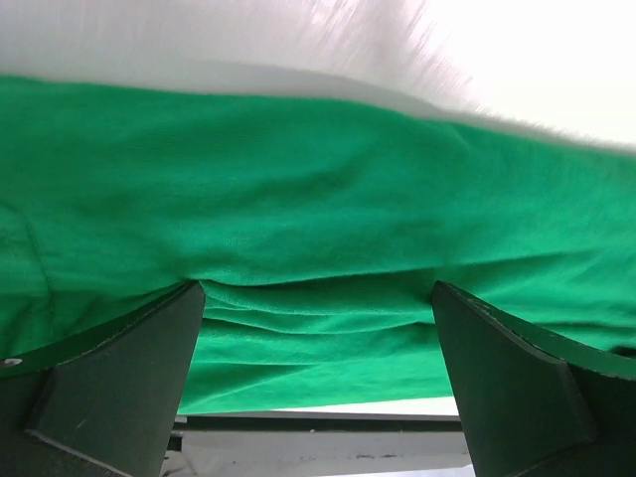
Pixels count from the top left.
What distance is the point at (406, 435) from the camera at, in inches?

Approx. 14.3 in.

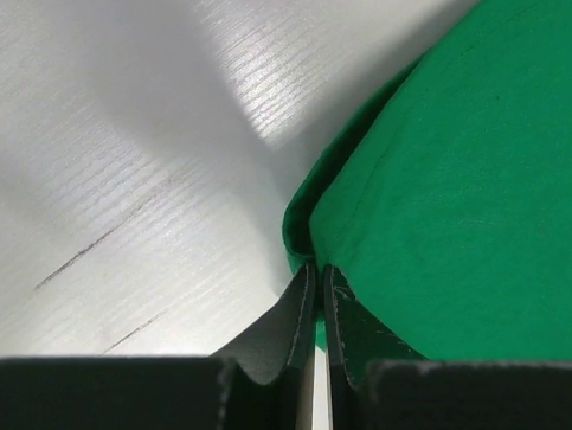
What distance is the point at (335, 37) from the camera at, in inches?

Approx. 5.8 in.

